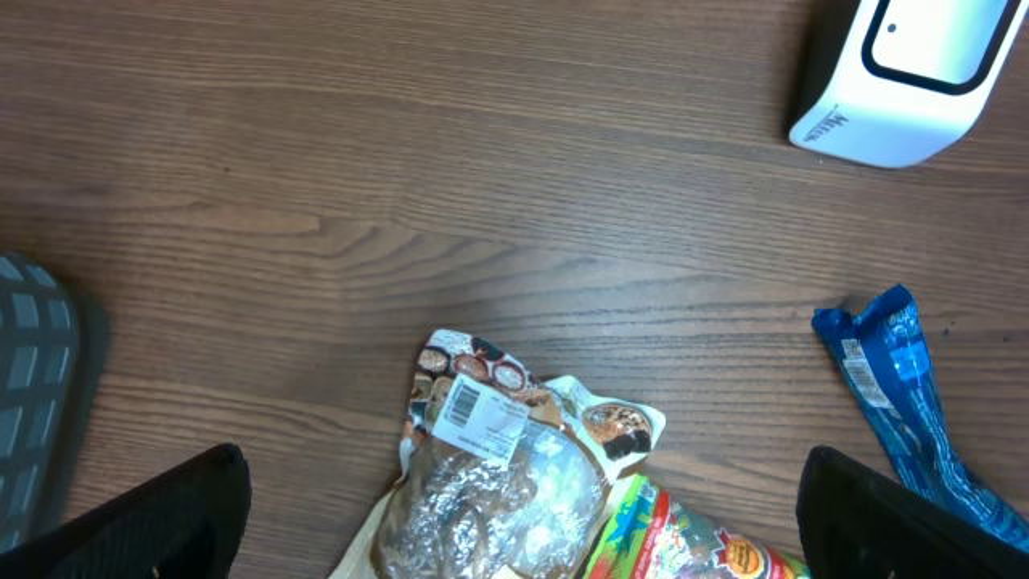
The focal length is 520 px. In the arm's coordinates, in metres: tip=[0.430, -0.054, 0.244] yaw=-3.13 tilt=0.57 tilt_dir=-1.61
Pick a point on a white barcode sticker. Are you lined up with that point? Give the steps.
White barcode sticker: pixel (479, 423)
Going straight down, the gripper lands at: (504, 387)
Error right in the image ≈ -0.013 m
Error up in the image ≈ -0.021 m
Image right, in the arm's axes = (cos(yaw), sin(yaw)) = (cos(-3.13), sin(-3.13)) = (-1.000, -0.012)
Image up, in the arm's axes = (-sin(yaw), cos(yaw)) = (0.012, -1.000)
Move = error right · image right + error up · image up = -0.013 · (-1.000, -0.012) + (-0.021) · (0.012, -1.000) = (0.013, 0.021) m
Target = tip + move = (0.430, -0.054) + (0.013, 0.021) = (0.443, -0.033) m
Length of the move = √(0.013² + 0.021²) = 0.025 m
Lined up (within 0.02 m)? 0.025 ≥ 0.02, so no
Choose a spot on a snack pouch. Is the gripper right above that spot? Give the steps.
Snack pouch: pixel (523, 449)
Going straight down, the gripper lands at: (504, 387)
Error right in the image ≈ 0.012 m
Error up in the image ≈ -0.035 m
Image right, in the arm's axes = (cos(yaw), sin(yaw)) = (cos(-3.13), sin(-3.13)) = (-1.000, -0.012)
Image up, in the arm's axes = (-sin(yaw), cos(yaw)) = (0.012, -1.000)
Move = error right · image right + error up · image up = 0.012 · (-1.000, -0.012) + (-0.035) · (0.012, -1.000) = (-0.012, 0.035) m
Target = tip + move = (0.430, -0.054) + (-0.012, 0.035) = (0.418, -0.019) m
Length of the move = √((-0.012)² + 0.035²) = 0.037 m
Lined up (within 0.02 m)? 0.037 ≥ 0.02, so no
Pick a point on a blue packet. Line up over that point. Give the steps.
Blue packet: pixel (877, 348)
Going straight down, the gripper lands at: (504, 387)
Error right in the image ≈ 0.222 m
Error up in the image ≈ 0.025 m
Image right, in the arm's axes = (cos(yaw), sin(yaw)) = (cos(-3.13), sin(-3.13)) = (-1.000, -0.012)
Image up, in the arm's axes = (-sin(yaw), cos(yaw)) = (0.012, -1.000)
Move = error right · image right + error up · image up = 0.222 · (-1.000, -0.012) + 0.025 · (0.012, -1.000) = (-0.222, -0.028) m
Target = tip + move = (0.430, -0.054) + (-0.222, -0.028) = (0.208, -0.082) m
Length of the move = √((-0.222)² + (-0.028)²) = 0.224 m
Lined up before moving (within 0.02 m)? 0.224 ≥ 0.02, so no
